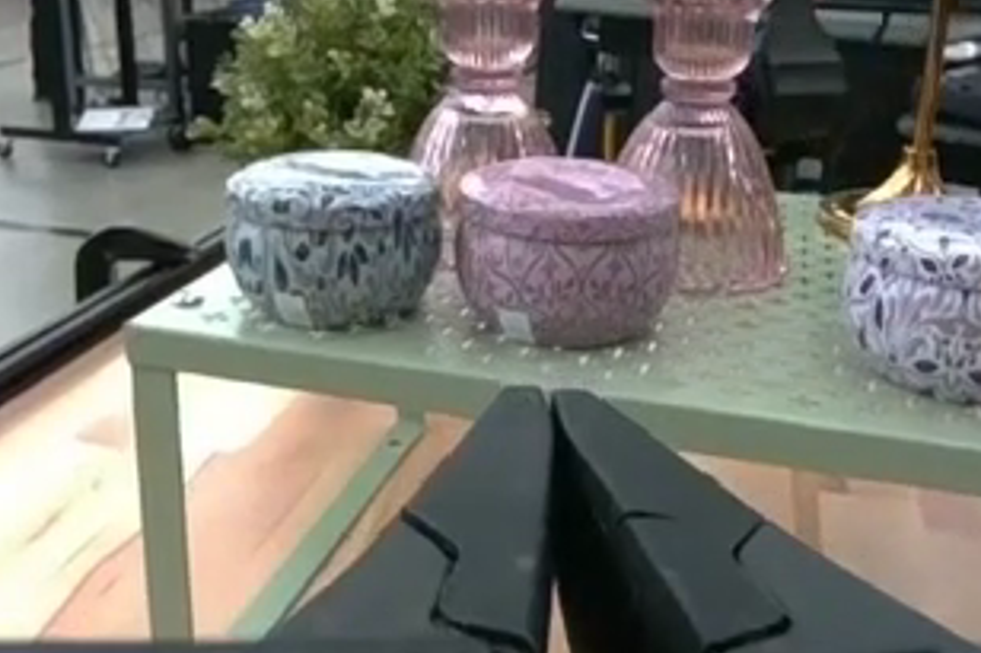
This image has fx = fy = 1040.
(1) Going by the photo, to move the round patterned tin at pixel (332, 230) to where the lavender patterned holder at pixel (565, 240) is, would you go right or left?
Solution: right
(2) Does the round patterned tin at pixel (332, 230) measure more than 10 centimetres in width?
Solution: nope
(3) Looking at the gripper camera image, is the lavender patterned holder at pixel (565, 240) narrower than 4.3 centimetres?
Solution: nope
